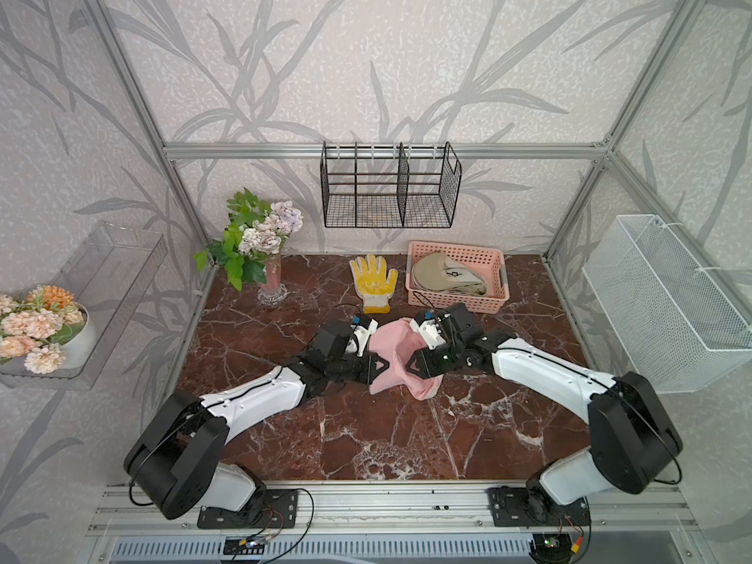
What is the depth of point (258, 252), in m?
0.876
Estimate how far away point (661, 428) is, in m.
0.457
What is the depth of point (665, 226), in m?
0.761
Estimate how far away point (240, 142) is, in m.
0.961
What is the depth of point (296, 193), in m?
1.085
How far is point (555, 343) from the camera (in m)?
1.014
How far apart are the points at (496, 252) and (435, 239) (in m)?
0.206
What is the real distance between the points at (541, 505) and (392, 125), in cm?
90.4
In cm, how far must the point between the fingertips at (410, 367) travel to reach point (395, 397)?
10.3
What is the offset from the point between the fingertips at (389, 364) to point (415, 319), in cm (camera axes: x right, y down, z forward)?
5.9, -10.7, -0.9
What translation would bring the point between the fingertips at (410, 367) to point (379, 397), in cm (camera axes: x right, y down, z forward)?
-7.4, 8.8, 4.4
